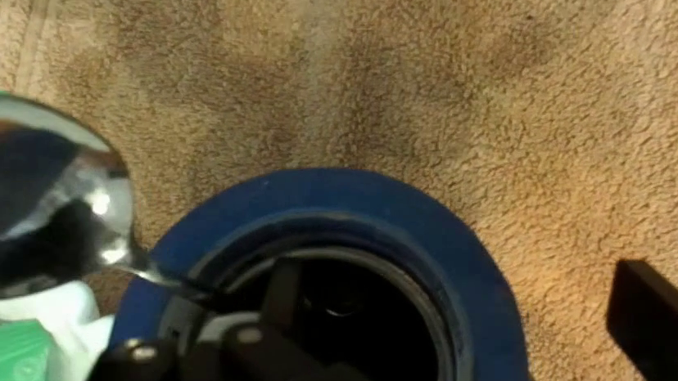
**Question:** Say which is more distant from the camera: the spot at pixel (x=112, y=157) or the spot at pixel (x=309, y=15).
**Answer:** As for the spot at pixel (x=112, y=157) and the spot at pixel (x=309, y=15), the farther away is the spot at pixel (x=309, y=15).

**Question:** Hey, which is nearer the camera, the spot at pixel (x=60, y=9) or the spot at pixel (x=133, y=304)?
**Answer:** Measured from the camera, the closer of the spot at pixel (x=60, y=9) and the spot at pixel (x=133, y=304) is the spot at pixel (x=133, y=304).

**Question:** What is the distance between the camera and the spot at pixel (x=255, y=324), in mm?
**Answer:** Along the camera's viewing axis, the spot at pixel (x=255, y=324) is 119 millimeters out.

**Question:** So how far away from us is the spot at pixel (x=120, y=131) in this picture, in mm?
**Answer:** By my estimate, the spot at pixel (x=120, y=131) is 252 millimeters from the camera.

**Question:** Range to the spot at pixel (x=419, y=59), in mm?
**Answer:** The distance from the camera to the spot at pixel (x=419, y=59) is 253 millimeters.

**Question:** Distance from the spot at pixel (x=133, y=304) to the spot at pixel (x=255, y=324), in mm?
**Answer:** The Euclidean distance from the spot at pixel (x=255, y=324) to the spot at pixel (x=133, y=304) measures 54 millimeters.

